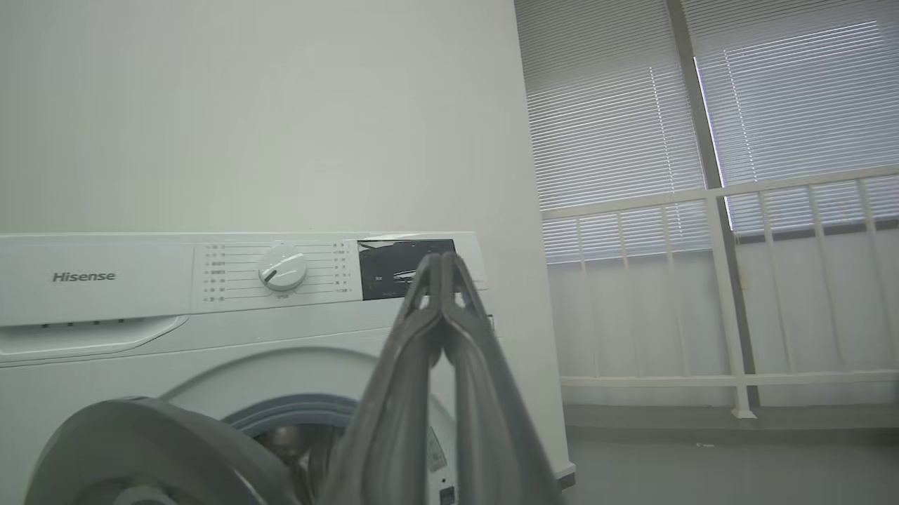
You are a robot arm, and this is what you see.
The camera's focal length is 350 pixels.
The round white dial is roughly 56 mm across.
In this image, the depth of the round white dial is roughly 433 mm.
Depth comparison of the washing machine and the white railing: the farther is the white railing.
